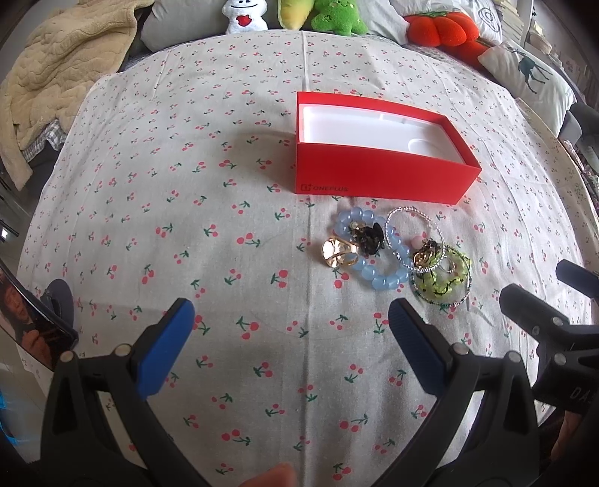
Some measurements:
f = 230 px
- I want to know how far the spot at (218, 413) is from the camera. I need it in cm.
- About 11.3 cm from the camera.
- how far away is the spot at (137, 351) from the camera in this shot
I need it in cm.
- The depth is 6.0 cm.
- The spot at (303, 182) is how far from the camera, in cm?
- Close to 19.1 cm.
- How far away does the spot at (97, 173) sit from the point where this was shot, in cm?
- Roughly 22.9 cm.
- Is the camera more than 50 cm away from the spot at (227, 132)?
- no
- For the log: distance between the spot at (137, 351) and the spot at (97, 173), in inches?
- Somewhere around 11.8 in.
